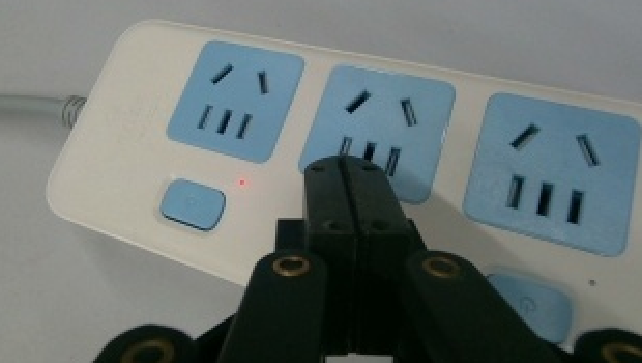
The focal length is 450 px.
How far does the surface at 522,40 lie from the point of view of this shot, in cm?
Roughly 14.9cm.
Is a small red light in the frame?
Yep.
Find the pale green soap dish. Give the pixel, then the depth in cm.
Not in view.
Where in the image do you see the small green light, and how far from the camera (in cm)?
Not in frame.
